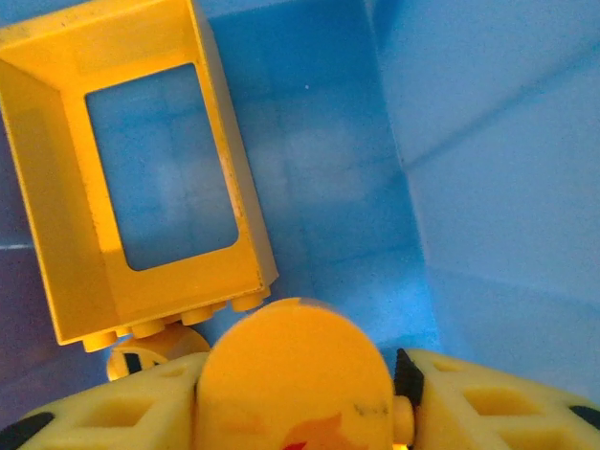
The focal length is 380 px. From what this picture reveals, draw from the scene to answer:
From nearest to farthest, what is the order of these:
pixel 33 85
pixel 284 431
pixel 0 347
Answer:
pixel 284 431 < pixel 0 347 < pixel 33 85

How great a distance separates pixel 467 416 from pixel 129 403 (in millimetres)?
61

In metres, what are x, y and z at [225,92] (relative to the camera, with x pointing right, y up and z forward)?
(-0.026, 0.047, 0.132)

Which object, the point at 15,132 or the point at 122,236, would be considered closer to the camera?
the point at 15,132

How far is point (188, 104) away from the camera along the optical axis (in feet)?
0.462

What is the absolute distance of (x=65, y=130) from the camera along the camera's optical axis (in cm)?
13.1

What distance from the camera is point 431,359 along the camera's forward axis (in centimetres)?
8.2

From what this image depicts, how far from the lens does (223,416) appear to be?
68 mm

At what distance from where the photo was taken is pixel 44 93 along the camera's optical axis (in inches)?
4.99

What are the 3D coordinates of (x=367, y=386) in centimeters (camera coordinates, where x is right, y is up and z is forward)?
(1.3, -3.0, 6.9)

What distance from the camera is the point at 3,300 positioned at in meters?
0.102

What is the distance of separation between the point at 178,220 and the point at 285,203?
40 mm

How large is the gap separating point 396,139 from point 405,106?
0.60 inches

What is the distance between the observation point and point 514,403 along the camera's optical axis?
0.068 m

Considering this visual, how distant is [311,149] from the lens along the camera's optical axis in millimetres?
143

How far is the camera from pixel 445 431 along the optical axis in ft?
0.211

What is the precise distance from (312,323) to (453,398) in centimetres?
2.8

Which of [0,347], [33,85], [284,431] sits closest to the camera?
[284,431]

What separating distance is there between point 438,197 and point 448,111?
0.028 m

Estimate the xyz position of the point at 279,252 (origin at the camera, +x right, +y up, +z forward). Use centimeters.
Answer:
(-0.8, -1.0, 14.1)

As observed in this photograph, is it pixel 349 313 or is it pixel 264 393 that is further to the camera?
pixel 349 313

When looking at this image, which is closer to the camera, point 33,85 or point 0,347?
point 0,347

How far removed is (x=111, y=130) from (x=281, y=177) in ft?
0.218
